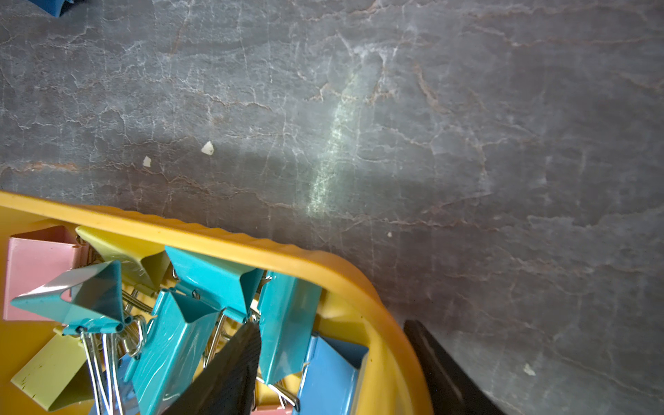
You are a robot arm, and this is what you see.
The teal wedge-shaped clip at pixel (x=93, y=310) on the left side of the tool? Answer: Yes.
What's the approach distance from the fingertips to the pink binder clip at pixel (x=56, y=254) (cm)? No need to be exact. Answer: 5
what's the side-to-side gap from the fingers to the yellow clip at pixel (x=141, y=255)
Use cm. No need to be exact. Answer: 11 to the left
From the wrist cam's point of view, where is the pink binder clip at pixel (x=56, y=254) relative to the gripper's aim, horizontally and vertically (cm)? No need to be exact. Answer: 16 to the left, 0 up
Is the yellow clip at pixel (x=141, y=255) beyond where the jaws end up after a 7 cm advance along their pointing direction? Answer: No.
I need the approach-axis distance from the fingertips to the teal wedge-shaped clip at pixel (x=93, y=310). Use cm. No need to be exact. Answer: 2
